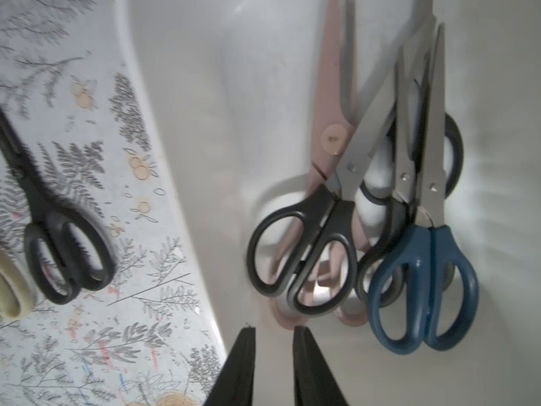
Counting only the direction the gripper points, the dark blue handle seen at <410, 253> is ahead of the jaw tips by 1.7 inches.
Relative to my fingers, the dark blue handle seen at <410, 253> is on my right.
